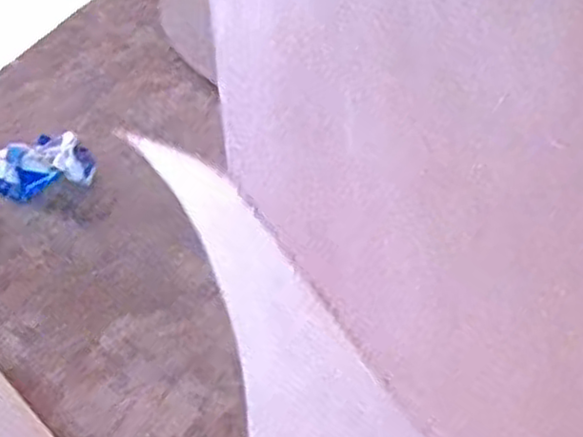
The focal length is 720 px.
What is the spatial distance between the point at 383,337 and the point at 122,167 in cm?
55.7

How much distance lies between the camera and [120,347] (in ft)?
2.317

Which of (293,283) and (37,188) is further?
(37,188)

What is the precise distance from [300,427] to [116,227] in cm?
46.1

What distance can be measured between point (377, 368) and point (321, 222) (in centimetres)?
8.5

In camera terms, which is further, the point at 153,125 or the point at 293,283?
the point at 153,125

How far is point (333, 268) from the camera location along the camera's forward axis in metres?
0.400

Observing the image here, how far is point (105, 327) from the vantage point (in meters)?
0.720

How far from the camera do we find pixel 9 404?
63.7 cm

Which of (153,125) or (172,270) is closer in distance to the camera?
(172,270)

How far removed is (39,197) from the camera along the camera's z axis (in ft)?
2.622

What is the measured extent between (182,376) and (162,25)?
55.3cm

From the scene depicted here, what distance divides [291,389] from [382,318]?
7.0cm

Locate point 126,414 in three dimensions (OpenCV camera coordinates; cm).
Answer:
(-15.3, 18.6, 66.0)

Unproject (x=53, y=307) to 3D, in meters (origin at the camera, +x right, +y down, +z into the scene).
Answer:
(-0.246, 0.091, 0.724)

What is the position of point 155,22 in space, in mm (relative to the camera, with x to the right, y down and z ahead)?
(-191, -278, 1036)

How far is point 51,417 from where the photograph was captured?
2.097 ft

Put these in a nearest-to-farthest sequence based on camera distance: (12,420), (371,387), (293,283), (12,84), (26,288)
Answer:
(371,387) < (293,283) < (12,420) < (26,288) < (12,84)

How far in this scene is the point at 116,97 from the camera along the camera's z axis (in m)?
0.929

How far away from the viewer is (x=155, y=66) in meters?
0.969

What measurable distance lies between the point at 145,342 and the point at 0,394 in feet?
0.506

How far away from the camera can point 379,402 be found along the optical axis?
1.229ft

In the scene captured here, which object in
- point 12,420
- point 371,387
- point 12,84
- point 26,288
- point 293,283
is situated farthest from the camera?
point 12,84
